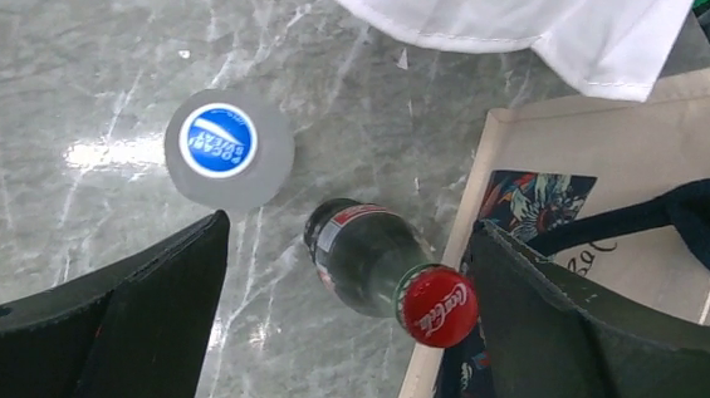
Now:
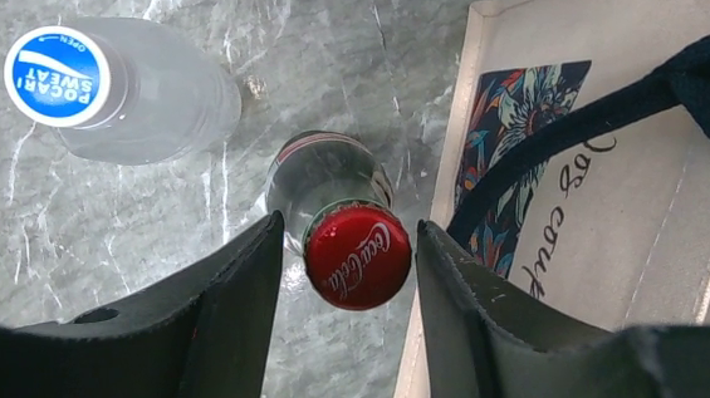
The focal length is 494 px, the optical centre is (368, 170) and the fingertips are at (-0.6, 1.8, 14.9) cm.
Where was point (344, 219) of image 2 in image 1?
[432, 277]
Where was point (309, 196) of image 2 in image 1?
[382, 259]
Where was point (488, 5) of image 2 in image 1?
[504, 113]
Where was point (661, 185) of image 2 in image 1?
[652, 283]
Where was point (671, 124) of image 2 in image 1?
[662, 238]
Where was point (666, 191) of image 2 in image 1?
[656, 288]
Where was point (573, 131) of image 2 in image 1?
[586, 232]
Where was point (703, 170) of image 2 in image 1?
[684, 275]
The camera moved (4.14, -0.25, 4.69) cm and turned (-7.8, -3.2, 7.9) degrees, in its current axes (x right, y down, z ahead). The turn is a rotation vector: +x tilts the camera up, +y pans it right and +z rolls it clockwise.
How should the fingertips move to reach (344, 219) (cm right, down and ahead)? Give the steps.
Match in image 1: (432, 277)
Lens distortion: small
Without the rotation = (432, 277) rotated by (7.8, 3.2, -7.9) degrees = (468, 198)
Parallax in x = 468 - 344 = 124 px
Pixels from centre = 468 - 368 = 100 px
Depth = (focal length × move right - pixels from centre × move ahead) / parallax = (494 × 4.14 - 100 × 4.69) / 124 = (2045.16 - 469) / 124 = 1576.16 / 124 = 12.7 cm
Right of the camera = (x - centre x) × depth / focal length = (344 - 368) × 12.7 / 494 = -0.6 cm
Down from the camera = (y - centre y) × depth / focal length = (219 - 170) × 12.7 / 494 = 1.3 cm
Offset = (right, down, depth) - fingertips = (-0.6, 1.3, 12.7) - (-0.6, 1.8, 14.9) = (0.0, -0.5, -2.2) cm
Between the fingers? no
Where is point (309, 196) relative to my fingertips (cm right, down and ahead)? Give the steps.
Match in image 1: (382, 259)
Lens distortion: small
Without the rotation = (382, 259) rotated by (7.8, 3.2, -7.9) degrees = (417, 187)
Parallax in x = 417 - 309 = 108 px
Pixels from centre = 417 - 368 = 49 px
Depth = (focal length × move right - pixels from centre × move ahead) / parallax = (494 × 4.14 - 49 × 4.69) / 108 = (2045.16 - 229.81) / 108 = 1815.35 / 108 = 16.8 cm
Right of the camera = (x - centre x) × depth / focal length = (309 - 368) × 16.8 / 494 = -2.0 cm
Down from the camera = (y - centre y) × depth / focal length = (196 - 170) × 16.8 / 494 = 0.9 cm
Offset = (right, down, depth) - fingertips = (-2.0, 0.9, 16.8) - (-0.6, 1.8, 14.9) = (-1.4, -0.9, 1.9) cm
Between the fingers? no
